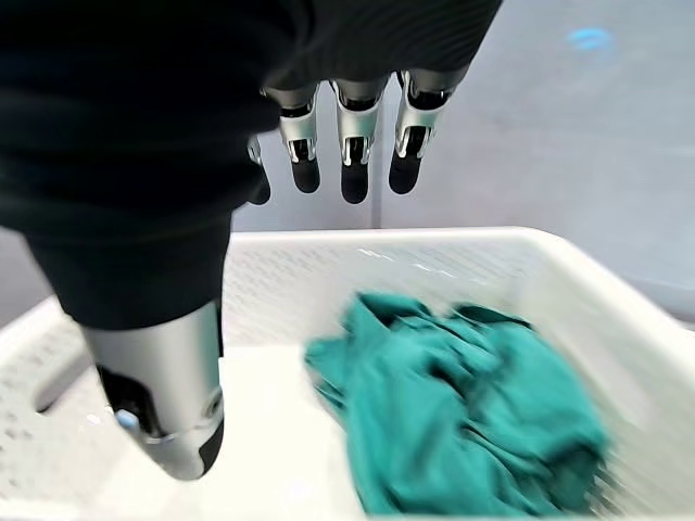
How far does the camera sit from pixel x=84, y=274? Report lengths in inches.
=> 1.8in
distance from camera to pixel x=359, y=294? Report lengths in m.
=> 0.340m
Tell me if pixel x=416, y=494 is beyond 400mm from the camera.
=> No
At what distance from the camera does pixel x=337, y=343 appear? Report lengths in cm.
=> 35.7cm
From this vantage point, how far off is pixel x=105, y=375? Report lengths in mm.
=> 61mm
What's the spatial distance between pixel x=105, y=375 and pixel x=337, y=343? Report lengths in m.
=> 0.304m
